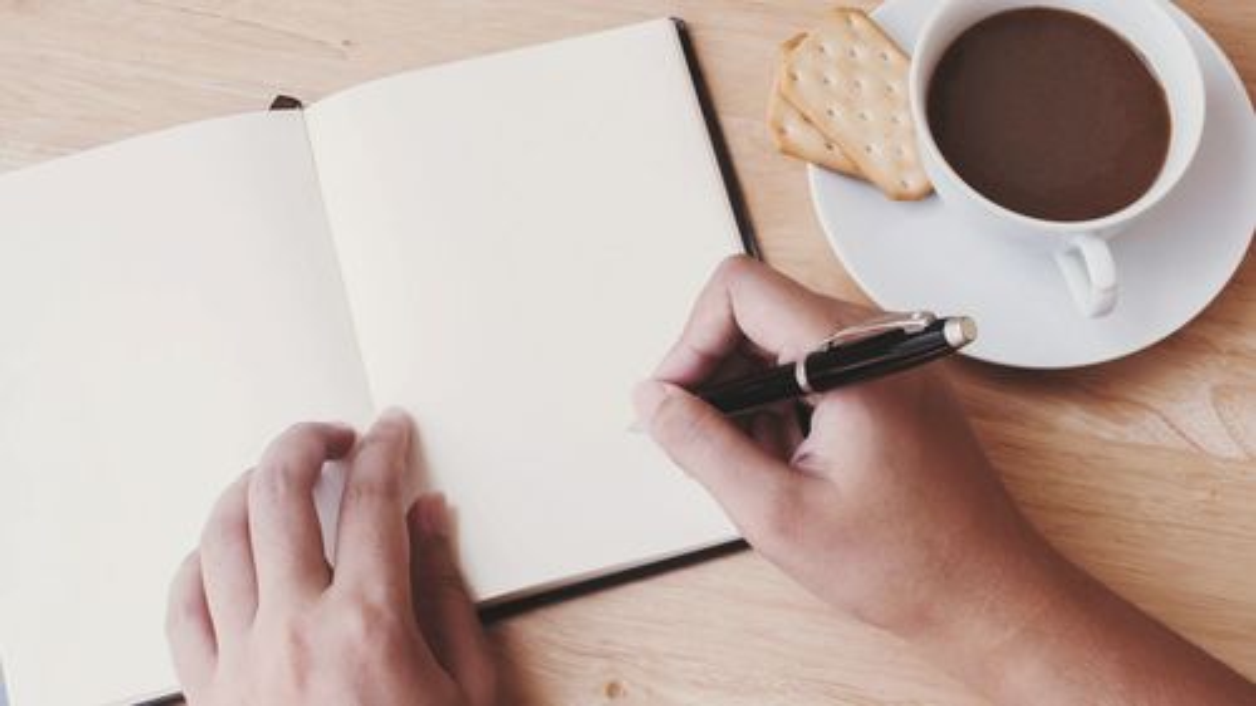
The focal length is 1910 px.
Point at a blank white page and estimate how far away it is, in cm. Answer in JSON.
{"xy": [533, 287], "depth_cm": 72.8}
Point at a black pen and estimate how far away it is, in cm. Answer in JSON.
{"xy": [847, 360], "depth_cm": 63.0}
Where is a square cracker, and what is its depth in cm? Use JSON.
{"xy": [860, 99], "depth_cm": 73.7}
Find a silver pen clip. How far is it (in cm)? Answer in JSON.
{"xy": [860, 335], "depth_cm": 63.4}
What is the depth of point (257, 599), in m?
0.682
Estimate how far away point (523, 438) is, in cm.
71.0
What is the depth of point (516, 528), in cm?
69.9
